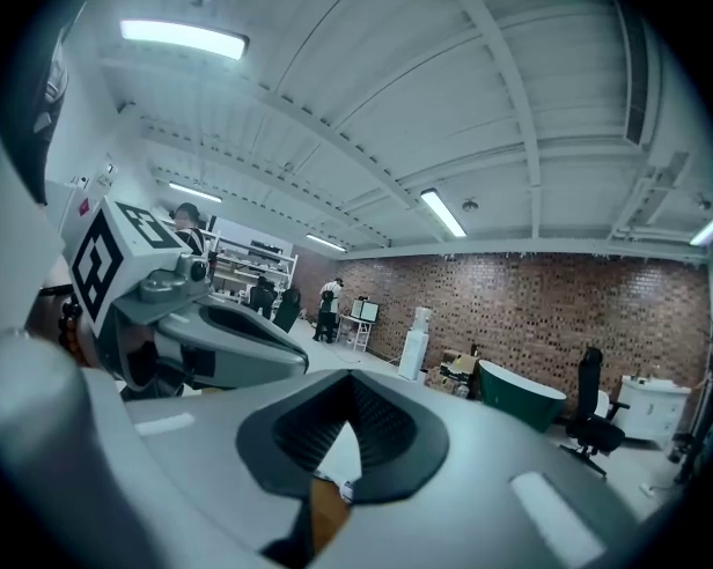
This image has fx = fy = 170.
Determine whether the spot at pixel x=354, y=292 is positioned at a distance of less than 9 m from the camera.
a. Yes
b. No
a.
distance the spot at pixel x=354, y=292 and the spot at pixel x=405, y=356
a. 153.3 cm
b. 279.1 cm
b.
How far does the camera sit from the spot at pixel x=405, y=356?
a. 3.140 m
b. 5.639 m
a.
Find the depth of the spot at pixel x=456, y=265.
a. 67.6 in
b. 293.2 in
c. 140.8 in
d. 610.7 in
c.
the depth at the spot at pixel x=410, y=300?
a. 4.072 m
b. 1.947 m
a.
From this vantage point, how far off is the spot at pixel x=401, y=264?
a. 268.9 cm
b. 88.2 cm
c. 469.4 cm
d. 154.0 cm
c.
